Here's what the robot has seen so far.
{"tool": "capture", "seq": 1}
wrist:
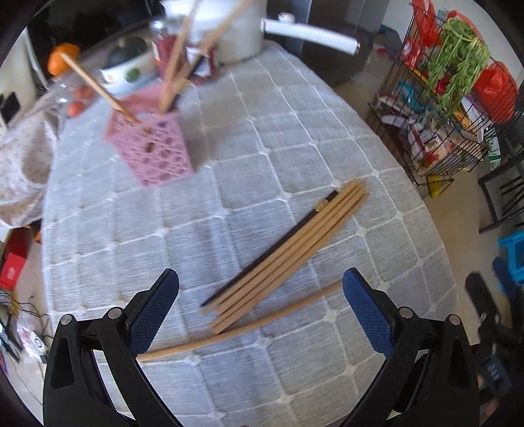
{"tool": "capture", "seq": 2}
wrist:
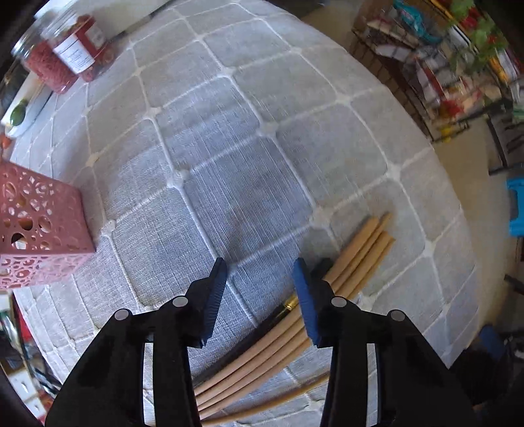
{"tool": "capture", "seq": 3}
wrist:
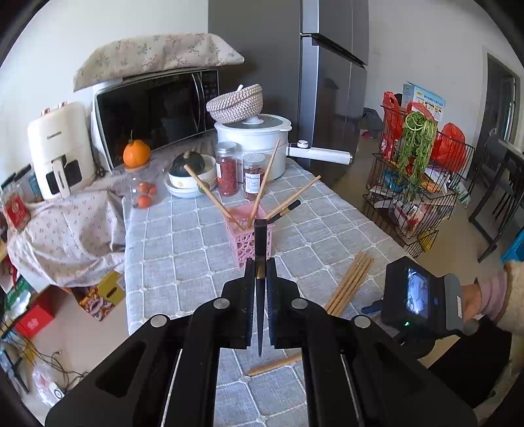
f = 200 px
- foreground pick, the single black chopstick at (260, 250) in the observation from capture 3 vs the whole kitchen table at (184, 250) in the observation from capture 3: The single black chopstick
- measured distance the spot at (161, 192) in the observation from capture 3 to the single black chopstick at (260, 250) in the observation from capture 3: 576 mm
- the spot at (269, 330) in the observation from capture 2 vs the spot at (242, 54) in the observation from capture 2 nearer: The spot at (269, 330) in the observation from capture 2
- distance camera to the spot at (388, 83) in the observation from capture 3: 1868 mm
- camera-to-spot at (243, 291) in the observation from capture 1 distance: 184 mm
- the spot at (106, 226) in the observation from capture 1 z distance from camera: 202 mm
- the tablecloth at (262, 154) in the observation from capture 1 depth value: 256 mm
